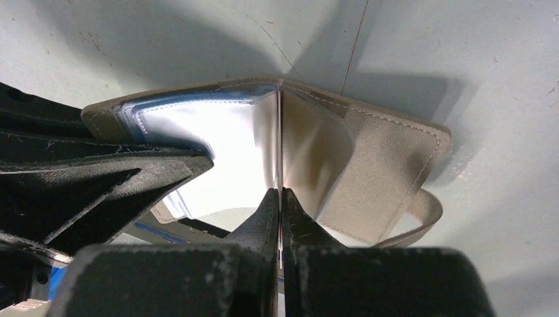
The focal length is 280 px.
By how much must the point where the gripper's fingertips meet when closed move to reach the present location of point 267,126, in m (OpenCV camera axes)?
(-0.007, -0.034, -0.001)

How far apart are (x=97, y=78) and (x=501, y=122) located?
20.6 cm

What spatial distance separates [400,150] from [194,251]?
11.9 cm

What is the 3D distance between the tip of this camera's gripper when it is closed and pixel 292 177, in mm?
18

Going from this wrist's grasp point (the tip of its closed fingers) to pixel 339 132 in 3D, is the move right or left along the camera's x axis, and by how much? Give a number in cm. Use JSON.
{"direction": "right", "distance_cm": 2.8}

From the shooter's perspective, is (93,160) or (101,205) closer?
(93,160)

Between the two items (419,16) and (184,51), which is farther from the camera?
(184,51)

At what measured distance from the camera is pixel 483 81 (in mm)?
99

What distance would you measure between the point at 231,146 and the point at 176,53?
5.3 centimetres

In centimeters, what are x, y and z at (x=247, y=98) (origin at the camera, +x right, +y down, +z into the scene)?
(-1.7, -3.0, 13.7)

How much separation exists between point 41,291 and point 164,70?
11.7 cm

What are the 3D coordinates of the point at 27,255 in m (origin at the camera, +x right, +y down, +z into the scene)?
(-0.112, 0.042, 0.123)

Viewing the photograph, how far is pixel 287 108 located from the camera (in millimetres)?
136

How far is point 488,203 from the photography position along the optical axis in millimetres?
144

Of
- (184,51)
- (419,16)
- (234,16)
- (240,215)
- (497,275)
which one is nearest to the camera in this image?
(419,16)

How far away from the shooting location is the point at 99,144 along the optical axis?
12.0 cm

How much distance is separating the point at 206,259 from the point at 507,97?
0.117 meters

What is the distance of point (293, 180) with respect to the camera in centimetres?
16.6

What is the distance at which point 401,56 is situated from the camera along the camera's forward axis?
0.102m

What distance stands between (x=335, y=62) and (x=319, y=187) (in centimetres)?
7.7

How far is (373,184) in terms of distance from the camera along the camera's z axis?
0.153 meters

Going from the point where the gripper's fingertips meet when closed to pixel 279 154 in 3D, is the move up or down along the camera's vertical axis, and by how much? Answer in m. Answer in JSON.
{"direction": "up", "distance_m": 0.020}

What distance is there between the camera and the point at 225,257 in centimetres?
3.4

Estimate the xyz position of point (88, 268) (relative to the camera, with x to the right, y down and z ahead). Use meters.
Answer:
(-0.023, 0.013, 0.034)

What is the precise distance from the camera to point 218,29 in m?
0.117

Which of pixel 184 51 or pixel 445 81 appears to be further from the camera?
pixel 184 51

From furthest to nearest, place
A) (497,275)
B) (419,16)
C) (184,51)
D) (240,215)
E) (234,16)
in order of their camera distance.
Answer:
1. (240,215)
2. (497,275)
3. (184,51)
4. (234,16)
5. (419,16)
